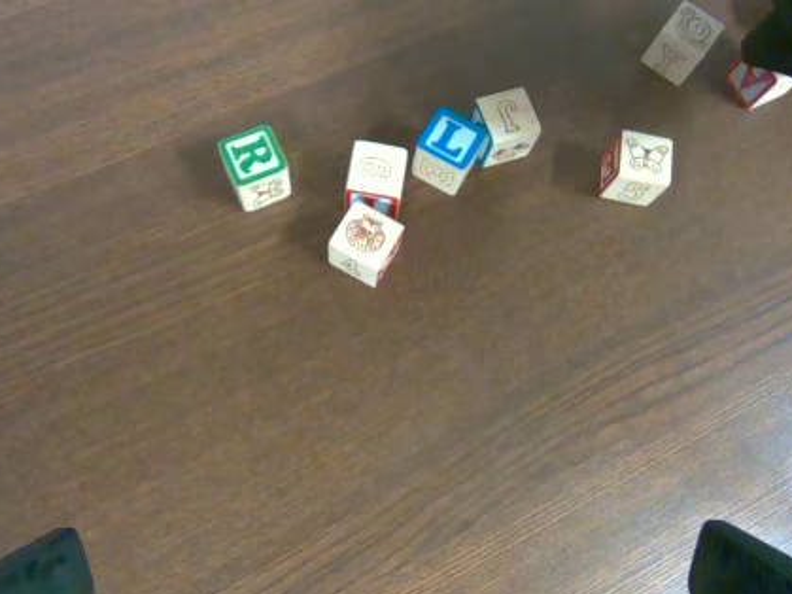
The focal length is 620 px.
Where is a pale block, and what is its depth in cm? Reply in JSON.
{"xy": [365, 243], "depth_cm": 32.2}
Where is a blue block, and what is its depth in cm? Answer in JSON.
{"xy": [454, 140], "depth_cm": 34.0}
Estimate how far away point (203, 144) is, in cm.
36.2
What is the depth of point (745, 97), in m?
0.397
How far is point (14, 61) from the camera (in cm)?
36.4
